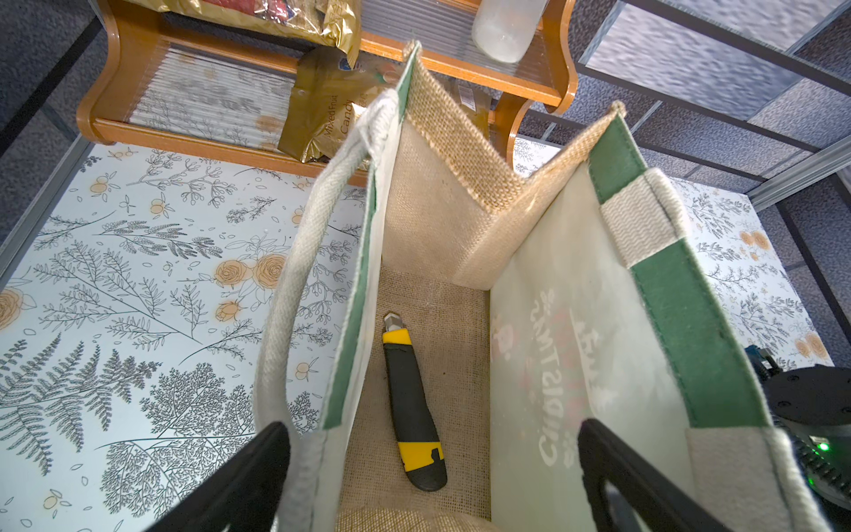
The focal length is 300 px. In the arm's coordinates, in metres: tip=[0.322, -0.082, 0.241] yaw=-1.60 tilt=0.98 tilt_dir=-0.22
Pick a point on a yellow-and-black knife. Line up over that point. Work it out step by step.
Yellow-and-black knife: at (414, 414)
Going straight down, the gripper lands at: (368, 432)
Offset right in the image ≈ 0.041 m
Offset up in the image ≈ 0.014 m
Image right, in the arm's axes = (cos(yaw), sin(yaw)) = (cos(-1.60), sin(-1.60)) = (-0.029, -1.000)
Image up, in the arm's axes = (-sin(yaw), cos(yaw)) = (1.000, -0.029)
Move = offset right * image right + offset up * image up = 0.041 * (-0.029, -1.000) + 0.014 * (1.000, -0.029) = (0.013, -0.041) m
New position = tip + move = (0.322, -0.082) + (0.013, -0.041) = (0.335, -0.123) m
Distance to move = sqrt(0.013^2 + (-0.041)^2) = 0.043 m
Lined up already (within 0.02 m)? 0.043 >= 0.02, so no
